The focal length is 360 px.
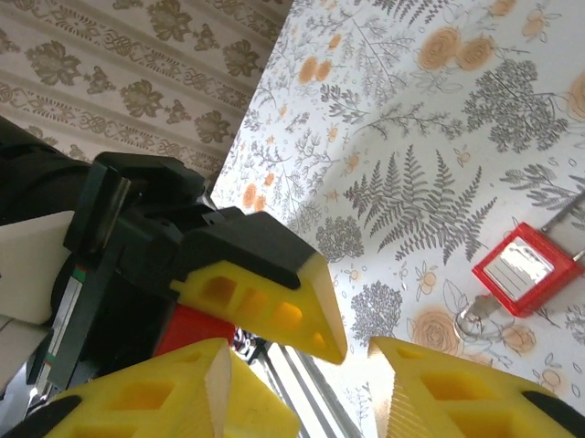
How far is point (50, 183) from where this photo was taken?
0.451 ft

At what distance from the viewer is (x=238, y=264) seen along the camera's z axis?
111 mm

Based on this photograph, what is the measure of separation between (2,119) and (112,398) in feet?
0.513

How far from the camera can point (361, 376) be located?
1.024 ft

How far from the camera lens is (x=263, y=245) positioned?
0.122m

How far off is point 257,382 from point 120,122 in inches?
24.21

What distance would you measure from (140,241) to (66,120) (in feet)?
2.034

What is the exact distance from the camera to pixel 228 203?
612mm

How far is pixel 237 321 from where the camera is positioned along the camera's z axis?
0.381ft

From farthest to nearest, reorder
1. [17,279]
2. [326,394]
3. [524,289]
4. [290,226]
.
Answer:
[290,226] > [326,394] > [524,289] > [17,279]

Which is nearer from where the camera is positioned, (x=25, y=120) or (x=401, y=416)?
(x=401, y=416)

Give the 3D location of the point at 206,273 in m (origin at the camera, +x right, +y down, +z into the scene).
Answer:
(-0.028, 0.017, 0.111)

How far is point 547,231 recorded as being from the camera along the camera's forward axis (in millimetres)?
223

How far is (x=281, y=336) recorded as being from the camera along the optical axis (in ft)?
0.390

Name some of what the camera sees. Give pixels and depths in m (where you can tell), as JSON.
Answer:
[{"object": "flowered table", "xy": [430, 137], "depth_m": 0.310}, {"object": "metal ring", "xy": [473, 315]}, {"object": "held padlock", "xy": [187, 330], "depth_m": 0.116}]

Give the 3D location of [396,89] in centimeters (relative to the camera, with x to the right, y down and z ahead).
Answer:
(10.1, -12.9, 35.5)

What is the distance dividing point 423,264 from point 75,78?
0.606 metres

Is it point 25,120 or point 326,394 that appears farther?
point 25,120
